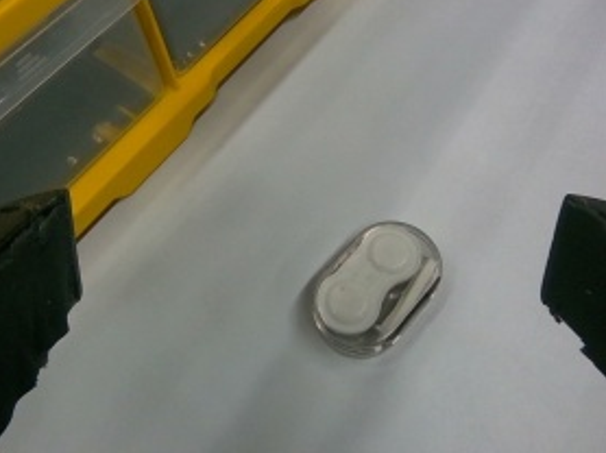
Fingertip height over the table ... 11.7 centimetres
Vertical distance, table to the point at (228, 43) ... 2.4 centimetres
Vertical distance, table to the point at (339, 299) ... 1.8 centimetres
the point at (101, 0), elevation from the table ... 10.0 centimetres
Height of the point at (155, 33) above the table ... 6.5 centimetres
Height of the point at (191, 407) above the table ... 0.0 centimetres
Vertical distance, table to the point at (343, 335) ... 1.7 centimetres
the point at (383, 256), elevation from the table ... 1.8 centimetres
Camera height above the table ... 22.0 centimetres
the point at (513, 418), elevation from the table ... 0.0 centimetres
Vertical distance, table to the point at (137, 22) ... 7.3 centimetres
